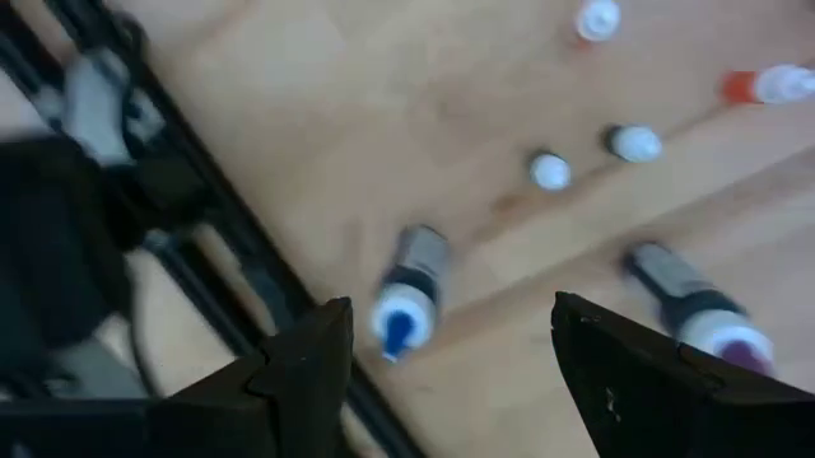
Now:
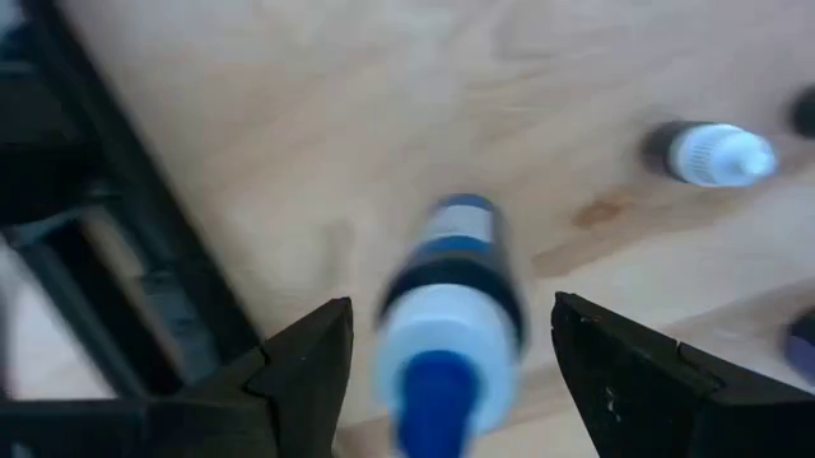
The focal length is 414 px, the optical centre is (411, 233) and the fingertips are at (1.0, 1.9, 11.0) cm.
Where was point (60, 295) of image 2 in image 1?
[182, 279]
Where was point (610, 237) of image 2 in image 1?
[510, 219]
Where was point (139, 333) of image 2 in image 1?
[234, 298]
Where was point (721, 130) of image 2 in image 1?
[553, 160]
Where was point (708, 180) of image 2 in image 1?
[549, 185]
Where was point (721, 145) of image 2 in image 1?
[552, 168]
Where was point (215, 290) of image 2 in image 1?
[283, 267]
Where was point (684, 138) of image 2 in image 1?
[534, 163]
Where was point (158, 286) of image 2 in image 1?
[246, 267]
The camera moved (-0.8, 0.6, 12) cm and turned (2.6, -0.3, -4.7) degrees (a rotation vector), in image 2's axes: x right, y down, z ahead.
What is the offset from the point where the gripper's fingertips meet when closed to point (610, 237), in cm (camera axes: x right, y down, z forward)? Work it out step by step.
Same point in image 1: (510, 219)
Lens distortion: small
With the camera's turn undone = (510, 219) rotated by (-2.6, 0.3, 4.7) degrees = (512, 246)
Shift in x = 512 - 610 = -98 px
Pixels from centre = 512 - 411 = 101 px
Depth = (focal length · move right - pixels from centre · move ahead) / shift = (414 · (-0.8) - 101 · 12) / (-98) = (-331.2 - 1212) / (-98) = -1543.2 / (-98) = 15.7 cm
Right of the camera = (x - centre x) · depth / focal length = (610 - 411) · 15.7 / 414 = 7.5 cm
Down from the camera = (y - centre y) · depth / focal length = (237 - 233) · 15.7 / 414 = 0.2 cm
Offset = (right, down, depth) - fingertips = (7.5, 0.2, 15.7) - (1.0, 1.9, 11.0) = (6.5, -1.7, 4.7) cm
Between the fingers? no
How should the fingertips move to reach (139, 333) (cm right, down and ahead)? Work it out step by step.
Same point in image 1: (234, 298)
Lens distortion: small
With the camera's turn undone = (234, 298) rotated by (-2.6, 0.3, 4.7) degrees = (230, 302)
Shift in x = 230 - 139 = 91 px
Pixels from centre = 230 - 411 = -181 px
Depth = (focal length · move right - pixels from centre · move ahead) / shift = (414 · (-0.8) - (-181) · 12) / 91 = (-331.2 - (-2172)) / 91 = 1840.8 / 91 = 20.2 cm
Right of the camera ≈ -13.4 cm
Down from the camera ≈ 5.0 cm
Offset = (right, down, depth) - fingertips = (-13.4, 5.0, 20.2) - (1.0, 1.9, 11.0) = (-14.4, 3.1, 9.2) cm
Between the fingers? no
